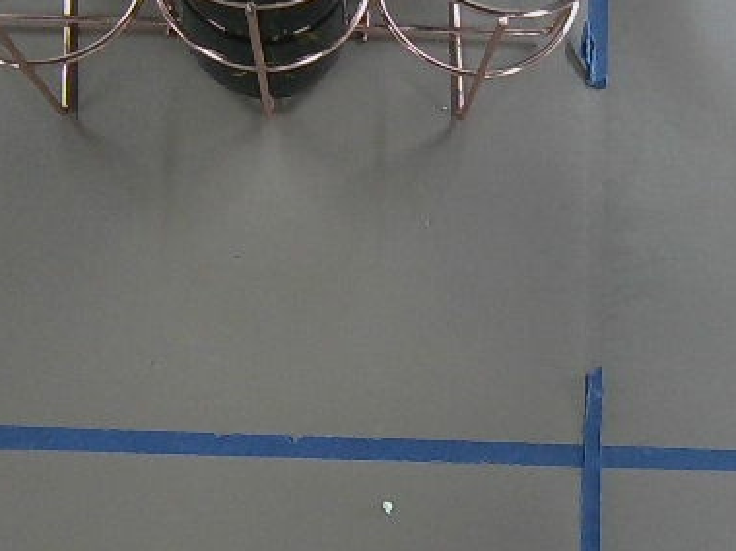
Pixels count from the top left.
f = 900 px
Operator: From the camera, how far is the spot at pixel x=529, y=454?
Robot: 40.5 centimetres.
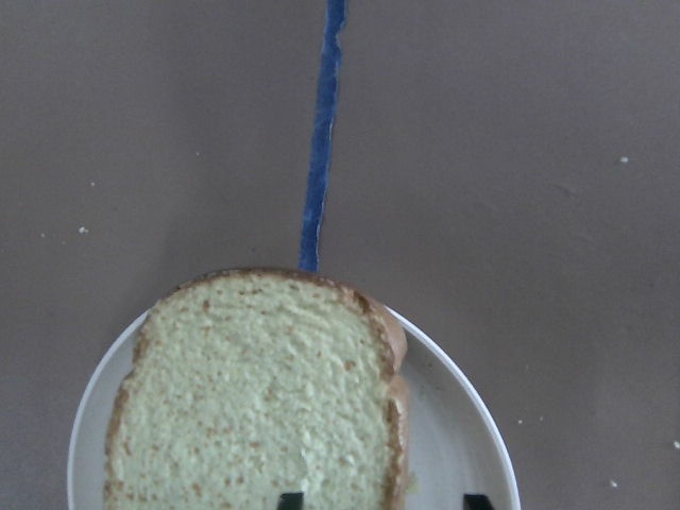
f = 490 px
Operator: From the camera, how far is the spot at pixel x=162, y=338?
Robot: 18.5 centimetres.
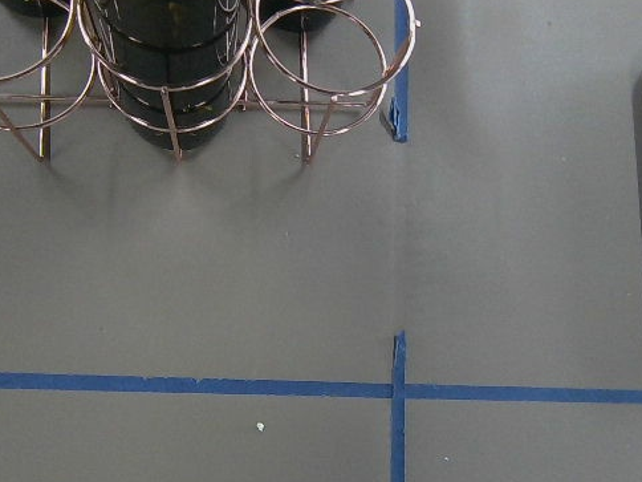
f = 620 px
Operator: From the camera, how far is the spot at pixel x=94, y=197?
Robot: 40.5 centimetres.
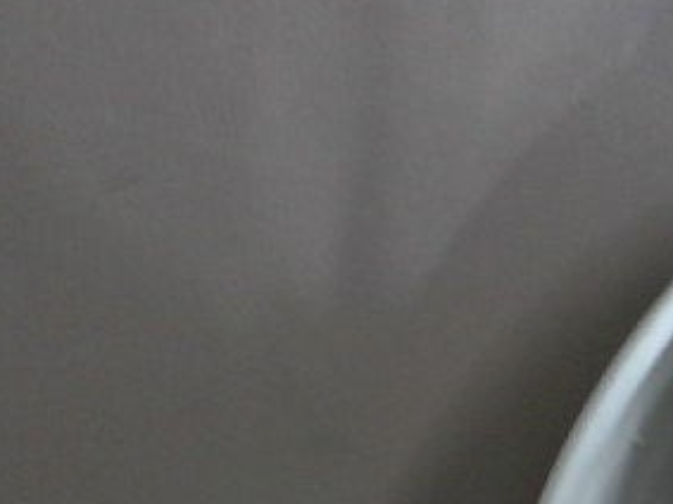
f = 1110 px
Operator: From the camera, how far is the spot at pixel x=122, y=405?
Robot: 15.4 centimetres.
